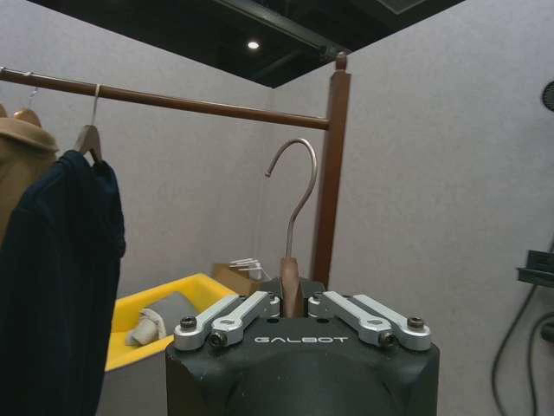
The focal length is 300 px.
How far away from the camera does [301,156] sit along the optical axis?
1.650m

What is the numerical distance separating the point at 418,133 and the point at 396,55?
0.361 meters

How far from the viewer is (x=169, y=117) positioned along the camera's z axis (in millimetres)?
1387

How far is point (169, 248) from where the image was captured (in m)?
1.444

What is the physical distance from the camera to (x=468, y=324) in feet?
2.963

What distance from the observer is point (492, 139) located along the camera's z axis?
0.908 m

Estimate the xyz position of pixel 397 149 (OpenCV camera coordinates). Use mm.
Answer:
(470, -181, 1168)

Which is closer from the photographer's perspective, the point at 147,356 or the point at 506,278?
the point at 506,278

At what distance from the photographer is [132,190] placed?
4.358 feet

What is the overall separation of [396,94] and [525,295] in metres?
0.807

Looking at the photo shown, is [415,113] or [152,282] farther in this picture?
[152,282]

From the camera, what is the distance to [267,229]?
5.422 ft

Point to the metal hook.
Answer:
(313,173)

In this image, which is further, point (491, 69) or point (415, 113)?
point (415, 113)

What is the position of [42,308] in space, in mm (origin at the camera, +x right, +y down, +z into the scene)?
(-299, 144, 378)

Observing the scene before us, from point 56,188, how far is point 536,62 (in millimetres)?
1183

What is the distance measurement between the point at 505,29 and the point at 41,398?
136.8 centimetres

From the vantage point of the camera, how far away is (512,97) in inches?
34.63
